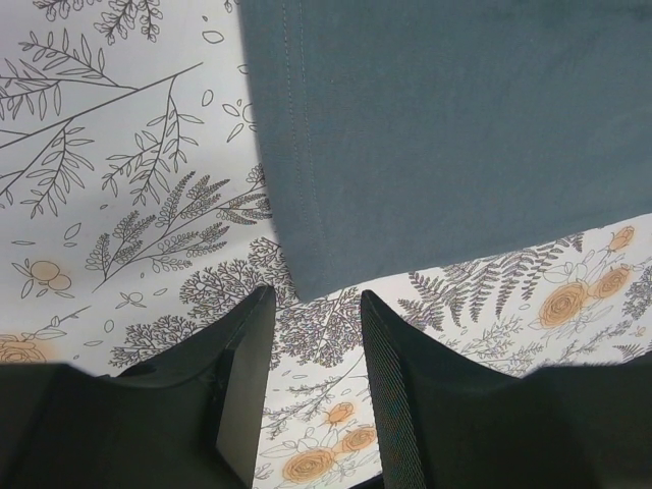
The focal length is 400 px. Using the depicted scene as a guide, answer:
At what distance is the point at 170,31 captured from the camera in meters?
0.133

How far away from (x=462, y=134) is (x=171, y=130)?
12.7 centimetres

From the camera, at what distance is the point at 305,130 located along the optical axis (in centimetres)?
16.3

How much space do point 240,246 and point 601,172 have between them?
0.205m

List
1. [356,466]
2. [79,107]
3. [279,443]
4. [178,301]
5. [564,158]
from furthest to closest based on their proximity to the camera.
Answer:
[356,466] → [279,443] → [564,158] → [178,301] → [79,107]

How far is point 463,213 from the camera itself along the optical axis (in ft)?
0.687

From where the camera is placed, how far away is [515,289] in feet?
0.838

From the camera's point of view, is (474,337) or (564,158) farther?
(474,337)

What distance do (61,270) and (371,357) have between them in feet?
0.434

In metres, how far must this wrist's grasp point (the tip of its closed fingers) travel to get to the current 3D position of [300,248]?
0.044

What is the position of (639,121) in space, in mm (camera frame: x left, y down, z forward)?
(-173, -68, 213)

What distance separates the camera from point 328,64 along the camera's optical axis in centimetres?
15.3

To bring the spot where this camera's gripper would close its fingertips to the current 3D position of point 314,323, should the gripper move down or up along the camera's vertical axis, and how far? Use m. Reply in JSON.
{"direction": "down", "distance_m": 0.023}

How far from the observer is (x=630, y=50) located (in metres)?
0.189

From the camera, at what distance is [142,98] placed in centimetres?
14.0

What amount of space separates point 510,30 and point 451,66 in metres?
0.030

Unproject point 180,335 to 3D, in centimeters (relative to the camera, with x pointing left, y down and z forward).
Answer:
(6.8, 4.3, 19.7)

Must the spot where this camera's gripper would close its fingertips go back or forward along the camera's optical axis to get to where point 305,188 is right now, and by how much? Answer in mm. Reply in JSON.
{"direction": "forward", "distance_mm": 26}

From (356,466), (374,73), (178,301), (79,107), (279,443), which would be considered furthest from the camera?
(356,466)

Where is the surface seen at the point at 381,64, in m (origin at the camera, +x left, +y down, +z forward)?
(-0.025, -0.073, 0.158)

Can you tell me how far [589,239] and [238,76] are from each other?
0.236m

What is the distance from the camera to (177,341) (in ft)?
0.650

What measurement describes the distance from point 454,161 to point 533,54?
0.183ft

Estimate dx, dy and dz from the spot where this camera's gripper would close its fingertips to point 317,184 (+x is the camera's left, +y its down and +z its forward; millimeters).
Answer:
(-1, -46, 27)

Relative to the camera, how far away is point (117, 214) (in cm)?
15.8

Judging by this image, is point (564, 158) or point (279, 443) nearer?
point (564, 158)

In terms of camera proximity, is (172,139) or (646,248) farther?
(646,248)
